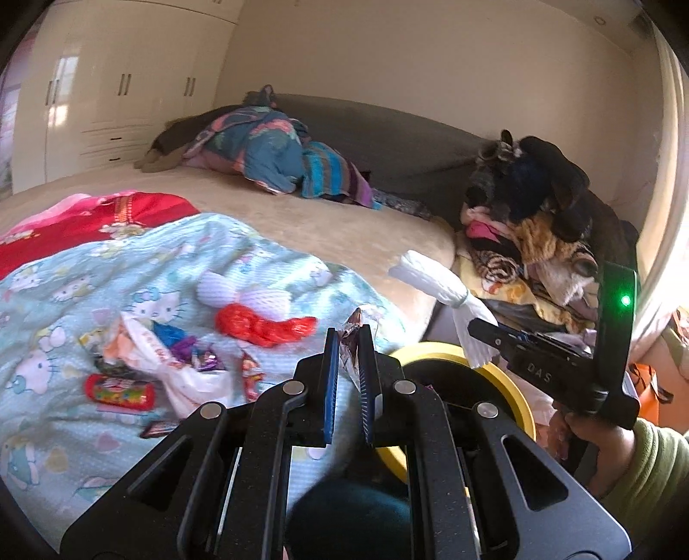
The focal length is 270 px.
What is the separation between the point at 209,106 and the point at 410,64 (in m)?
2.269

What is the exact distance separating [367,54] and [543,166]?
1.643 metres

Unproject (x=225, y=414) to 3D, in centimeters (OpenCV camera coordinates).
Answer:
(-3.5, 4.1, 6.4)

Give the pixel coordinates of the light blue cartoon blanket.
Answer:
[86,276]

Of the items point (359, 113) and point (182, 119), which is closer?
point (182, 119)

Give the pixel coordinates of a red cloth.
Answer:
[86, 224]

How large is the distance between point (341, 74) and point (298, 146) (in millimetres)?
1236

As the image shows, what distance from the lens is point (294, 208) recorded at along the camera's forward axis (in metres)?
1.016

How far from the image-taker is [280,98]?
6.103ft

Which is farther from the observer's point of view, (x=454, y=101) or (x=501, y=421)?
(x=454, y=101)

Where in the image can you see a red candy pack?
(121,390)

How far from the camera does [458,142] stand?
1.406 meters

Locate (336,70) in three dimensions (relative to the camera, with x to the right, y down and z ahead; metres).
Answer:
(-0.062, -1.682, 1.725)

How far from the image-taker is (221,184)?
112.5 centimetres

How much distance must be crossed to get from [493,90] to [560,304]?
4.938 ft

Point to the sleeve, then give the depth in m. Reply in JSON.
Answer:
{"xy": [435, 284], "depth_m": 0.226}

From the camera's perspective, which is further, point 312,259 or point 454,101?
point 454,101

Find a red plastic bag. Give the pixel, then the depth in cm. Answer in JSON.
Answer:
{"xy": [263, 325], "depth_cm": 32.6}

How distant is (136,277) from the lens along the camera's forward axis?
14.07 inches

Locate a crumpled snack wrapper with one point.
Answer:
(352, 334)

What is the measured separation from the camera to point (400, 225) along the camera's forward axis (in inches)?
44.72

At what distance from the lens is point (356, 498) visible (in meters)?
0.195

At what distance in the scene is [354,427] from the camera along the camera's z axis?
0.937 ft
